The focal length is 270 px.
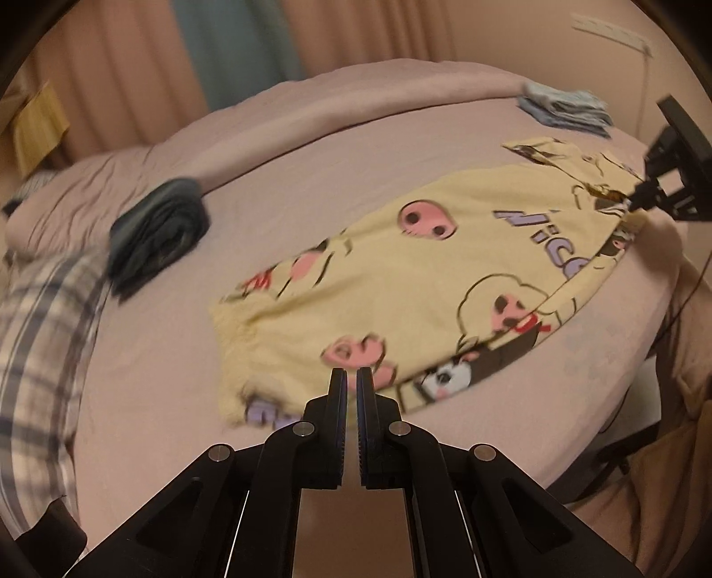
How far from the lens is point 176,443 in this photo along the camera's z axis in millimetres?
175

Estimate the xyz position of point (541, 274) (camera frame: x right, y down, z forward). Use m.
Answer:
(0.159, -0.023, 0.193)

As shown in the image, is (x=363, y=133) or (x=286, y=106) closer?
(x=363, y=133)

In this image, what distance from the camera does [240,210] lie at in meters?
0.408

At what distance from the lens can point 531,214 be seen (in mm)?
238

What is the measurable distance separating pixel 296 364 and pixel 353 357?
42 millimetres

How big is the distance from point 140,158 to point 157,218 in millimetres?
742

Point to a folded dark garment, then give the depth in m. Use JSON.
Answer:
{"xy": [155, 231], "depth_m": 0.325}

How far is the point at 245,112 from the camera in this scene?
2.510ft

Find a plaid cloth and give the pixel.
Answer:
(40,347)

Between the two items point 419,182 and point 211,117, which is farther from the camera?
point 211,117

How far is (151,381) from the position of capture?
0.728 feet

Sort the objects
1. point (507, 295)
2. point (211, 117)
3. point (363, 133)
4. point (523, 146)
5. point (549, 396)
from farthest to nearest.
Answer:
point (211, 117) → point (363, 133) → point (523, 146) → point (507, 295) → point (549, 396)

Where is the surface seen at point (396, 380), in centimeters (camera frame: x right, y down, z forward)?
(2.6, 5.0, 16.7)

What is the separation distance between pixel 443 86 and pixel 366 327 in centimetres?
75.3

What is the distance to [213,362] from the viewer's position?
222 mm

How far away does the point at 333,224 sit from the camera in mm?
311

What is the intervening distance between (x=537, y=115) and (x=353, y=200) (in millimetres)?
580

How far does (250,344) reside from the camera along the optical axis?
207mm
